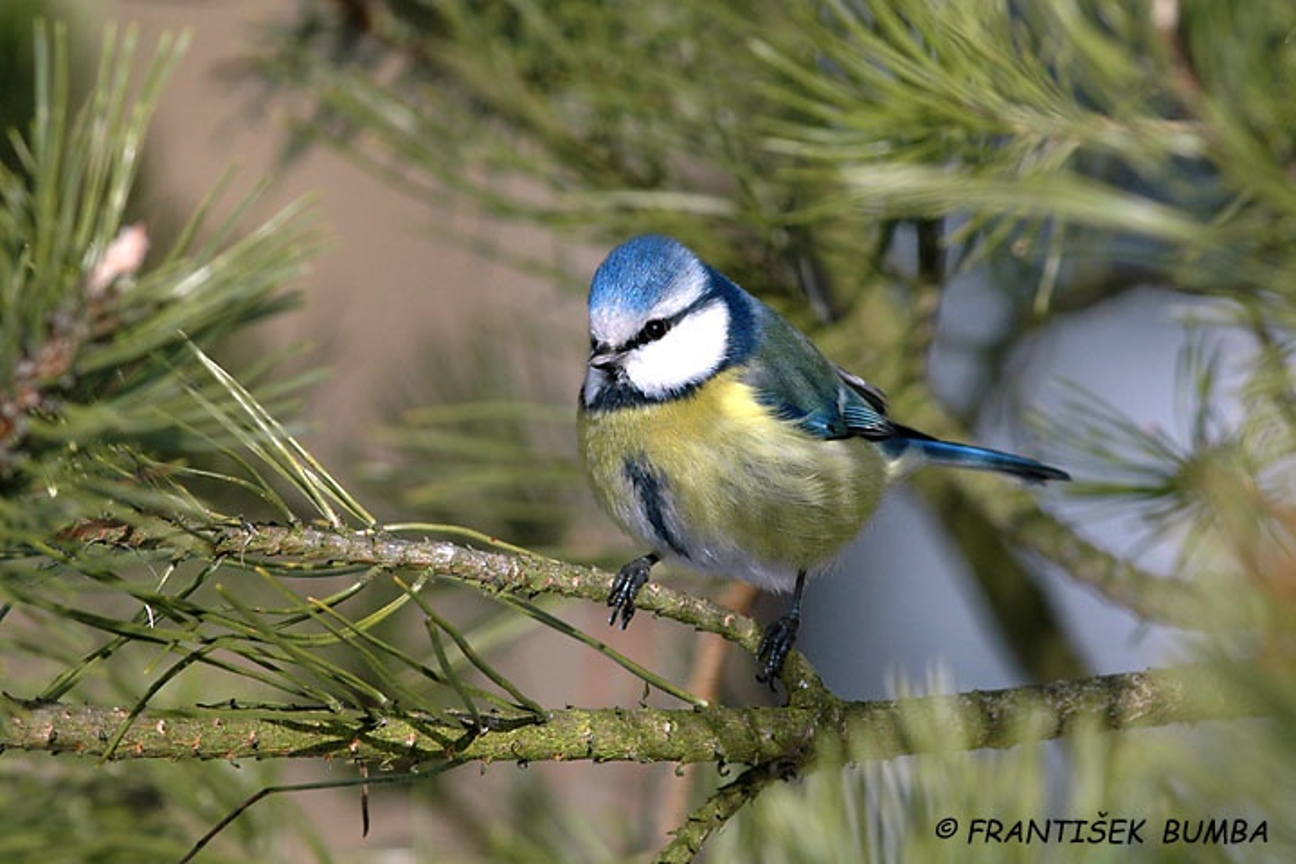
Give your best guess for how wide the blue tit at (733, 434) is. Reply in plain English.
Just about 6.5 centimeters.
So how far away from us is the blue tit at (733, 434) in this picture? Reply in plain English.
38.2 centimeters, roughly.
